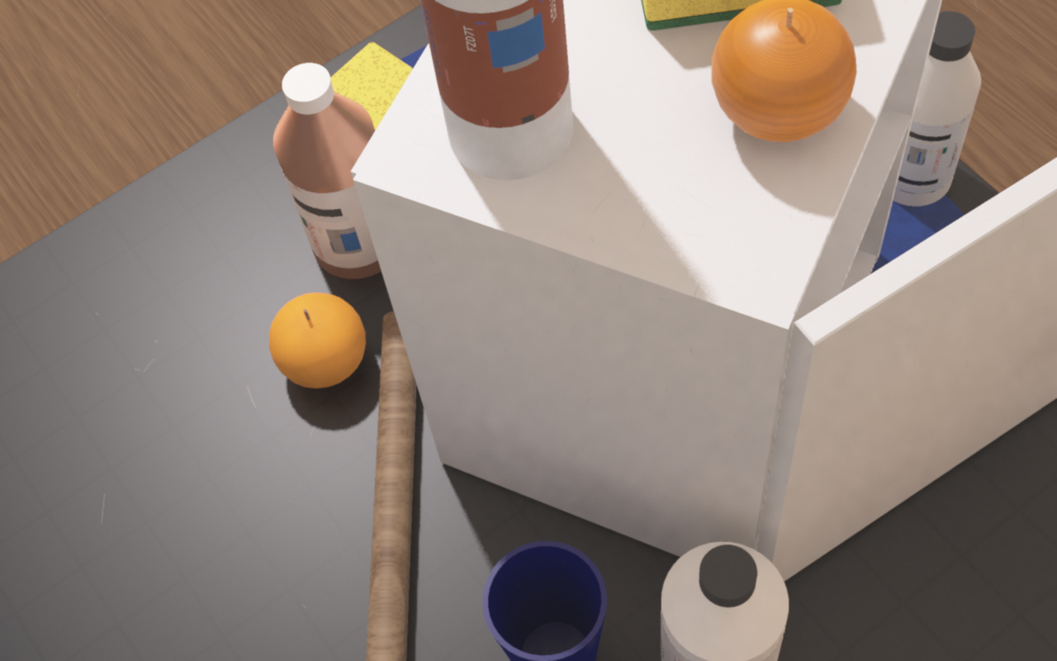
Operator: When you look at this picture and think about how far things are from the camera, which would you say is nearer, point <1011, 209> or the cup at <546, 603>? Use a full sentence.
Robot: Between point <1011, 209> and the cup at <546, 603>, the one more in the foreground is point <1011, 209>.
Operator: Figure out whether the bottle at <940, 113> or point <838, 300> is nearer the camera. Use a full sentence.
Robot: Between point <838, 300> and the bottle at <940, 113>, the lens is nearest to point <838, 300>.
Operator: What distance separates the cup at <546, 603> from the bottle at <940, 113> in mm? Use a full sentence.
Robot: The vector from the cup at <546, 603> to the bottle at <940, 113> has a length of 403 millimetres.
